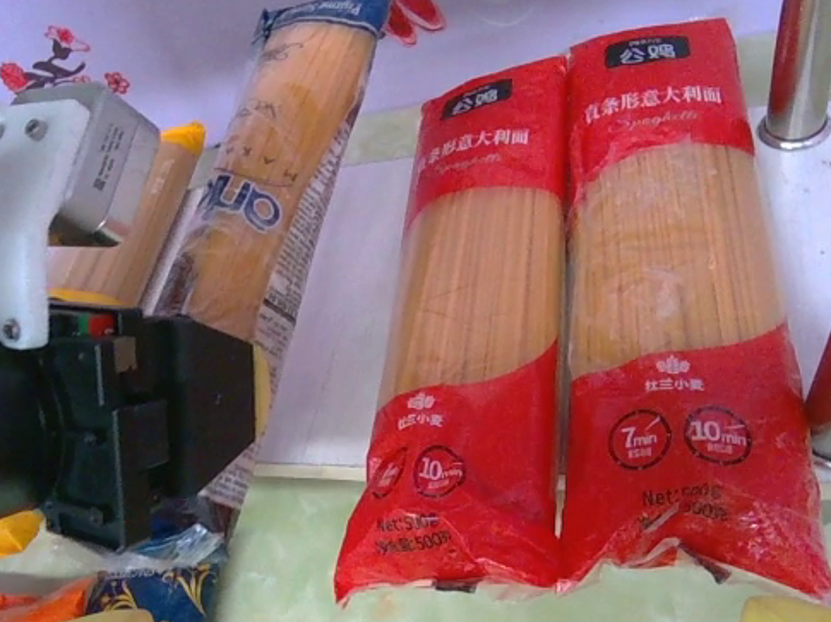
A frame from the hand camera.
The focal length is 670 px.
Assuming x increases rightward, does the red spaghetti pack located at <691, 468> have a smaller x-coordinate than the image's centre pixel?
No
If you walked around to the far side and faced the camera, would the red spaghetti pack located at <691, 468> be on your left or right relative to the shelved red pack located at <454, 511>?
Left
